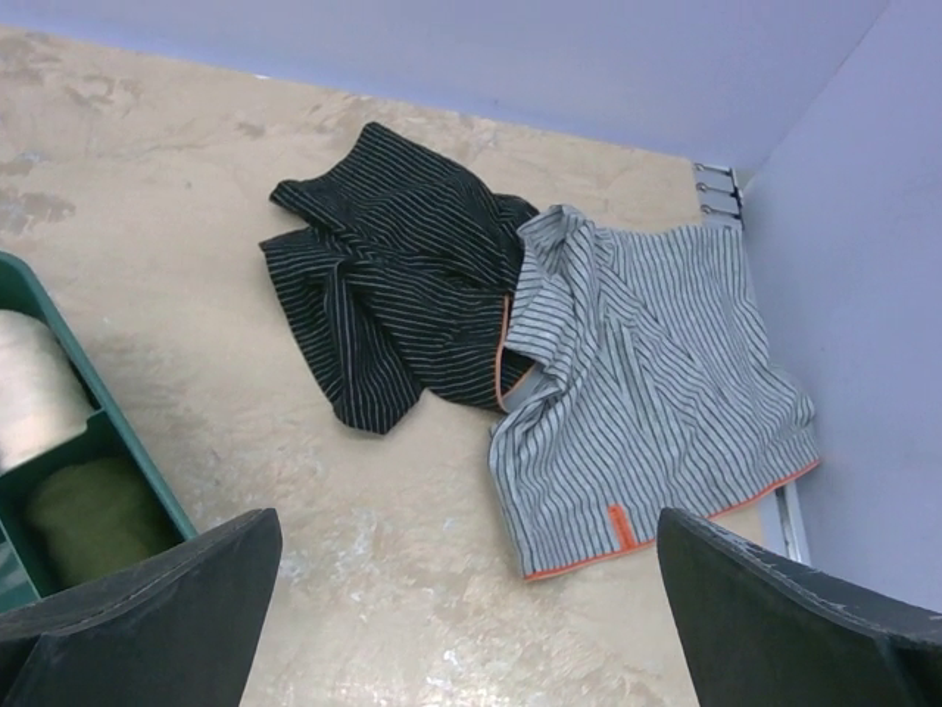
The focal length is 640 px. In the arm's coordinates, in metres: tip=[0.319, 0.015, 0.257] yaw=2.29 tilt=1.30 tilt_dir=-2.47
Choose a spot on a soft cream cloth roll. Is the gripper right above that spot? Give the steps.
Soft cream cloth roll: pixel (0, 357)
Spot straight below the gripper: (390, 662)
Offset right in the picture ≈ -0.215 m
Offset up in the picture ≈ 0.134 m
Picture right, in the arm's axes = (cos(yaw), sin(yaw)) = (cos(2.29), sin(2.29)) = (-0.659, 0.752)
Picture up, in the arm's axes = (-sin(yaw), cos(yaw)) = (-0.752, -0.659)
Move = offset right × picture right + offset up × picture up = -0.215 × (-0.659, 0.752) + 0.134 × (-0.752, -0.659) = (0.041, -0.250) m
Target = tip + move = (0.319, 0.015) + (0.041, -0.250) = (0.360, -0.235) m
Length of the move = √(0.041² + (-0.250)²) = 0.253 m
Lined up (within 0.02 m)? 0.253 ≥ 0.02, so no
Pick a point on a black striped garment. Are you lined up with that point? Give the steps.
Black striped garment: pixel (395, 273)
Spot straight below the gripper: (390, 662)
Offset right in the picture ≈ -0.013 m
Offset up in the picture ≈ 0.231 m
Picture right, in the arm's axes = (cos(yaw), sin(yaw)) = (cos(2.29), sin(2.29)) = (-0.659, 0.752)
Picture up, in the arm's axes = (-sin(yaw), cos(yaw)) = (-0.752, -0.659)
Move = offset right × picture right + offset up × picture up = -0.013 × (-0.659, 0.752) + 0.231 × (-0.752, -0.659) = (-0.165, -0.162) m
Target = tip + move = (0.319, 0.015) + (-0.165, -0.162) = (0.154, -0.147) m
Length of the move = √((-0.165)² + (-0.162)²) = 0.231 m
Lined up (within 0.02 m)? 0.231 ≥ 0.02, so no
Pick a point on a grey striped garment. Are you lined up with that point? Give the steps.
Grey striped garment: pixel (660, 420)
Spot straight below the gripper: (390, 662)
Offset right in the picture ≈ 0.176 m
Offset up in the picture ≈ 0.153 m
Picture right, in the arm's axes = (cos(yaw), sin(yaw)) = (cos(2.29), sin(2.29)) = (-0.659, 0.752)
Picture up, in the arm's axes = (-sin(yaw), cos(yaw)) = (-0.752, -0.659)
Move = offset right × picture right + offset up × picture up = 0.176 × (-0.659, 0.752) + 0.153 × (-0.752, -0.659) = (-0.231, 0.032) m
Target = tip + move = (0.319, 0.015) + (-0.231, 0.032) = (0.088, 0.047) m
Length of the move = √((-0.231)² + 0.032²) = 0.233 m
Lined up (within 0.02 m)? 0.233 ≥ 0.02, so no
